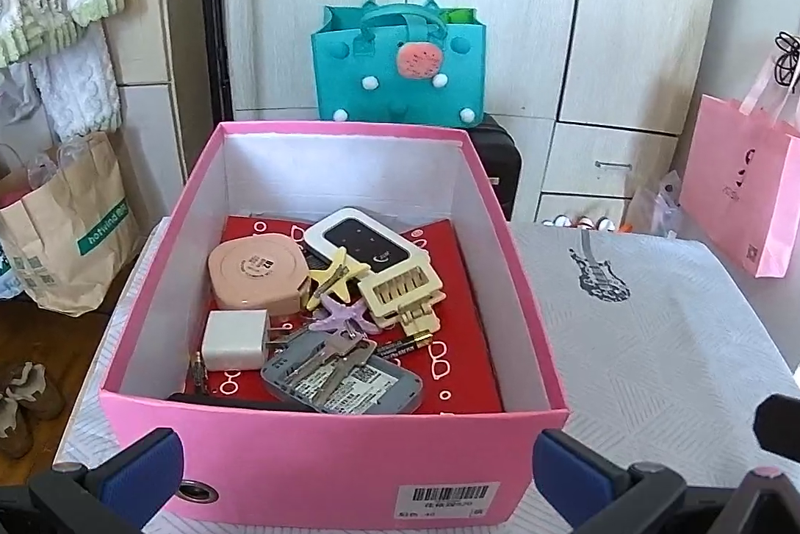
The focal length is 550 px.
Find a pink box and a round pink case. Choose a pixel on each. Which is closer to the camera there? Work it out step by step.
Pink box: at (337, 463), depth ≈ 23.5 cm
Round pink case: at (256, 275), depth ≈ 39.5 cm
Comparison: 23.5 < 39.5
Answer: pink box
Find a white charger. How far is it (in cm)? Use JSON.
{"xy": [236, 341], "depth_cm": 35.2}
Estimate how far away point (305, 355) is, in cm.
35.3
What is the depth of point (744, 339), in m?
0.411
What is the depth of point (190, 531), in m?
0.283
